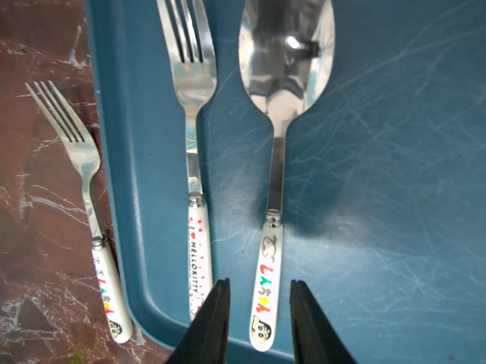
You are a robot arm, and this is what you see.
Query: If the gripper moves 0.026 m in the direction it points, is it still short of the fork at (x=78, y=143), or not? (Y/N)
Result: Y
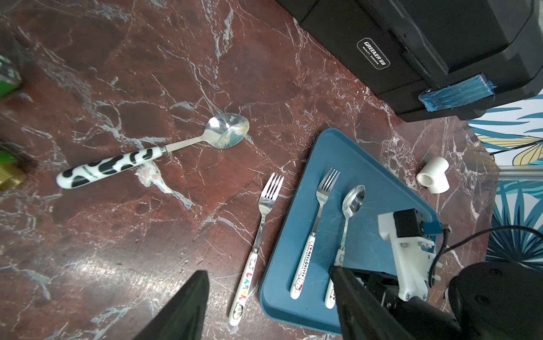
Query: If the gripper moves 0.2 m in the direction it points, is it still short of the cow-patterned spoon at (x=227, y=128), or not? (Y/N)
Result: N
